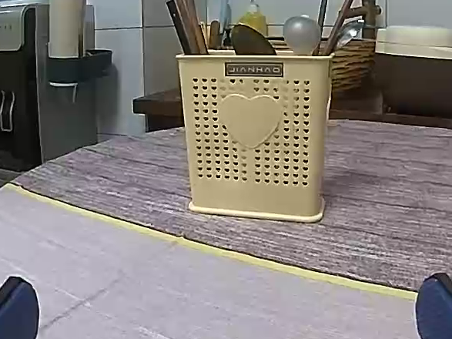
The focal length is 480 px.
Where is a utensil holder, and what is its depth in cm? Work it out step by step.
Location: (253, 115)
Edge pixels: (185, 137), (324, 139)
Apparent span = √((324 − 185)² + (139 − 137)²) = 139 px
Real span ≈ 13.0 cm
Depth = focal length × real span ÷ apparent span = 480 × 13.0 ÷ 139 = 44.9 cm
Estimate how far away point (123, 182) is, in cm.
55.5
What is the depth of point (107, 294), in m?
0.32
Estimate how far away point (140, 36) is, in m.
1.22
